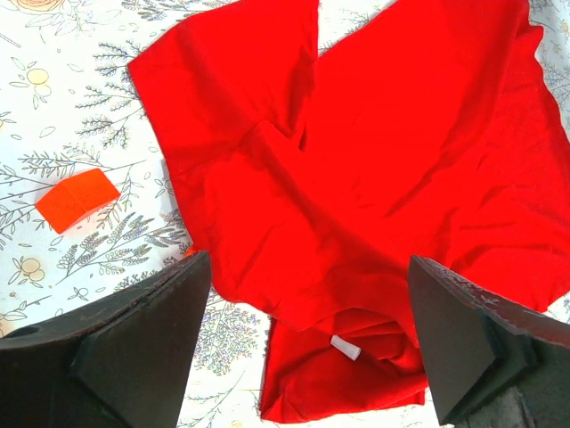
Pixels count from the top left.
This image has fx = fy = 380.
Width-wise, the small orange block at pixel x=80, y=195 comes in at 2.8 cm.
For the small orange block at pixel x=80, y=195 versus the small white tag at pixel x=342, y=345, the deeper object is the small white tag.
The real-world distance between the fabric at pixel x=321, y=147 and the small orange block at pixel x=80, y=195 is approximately 19.3 cm.
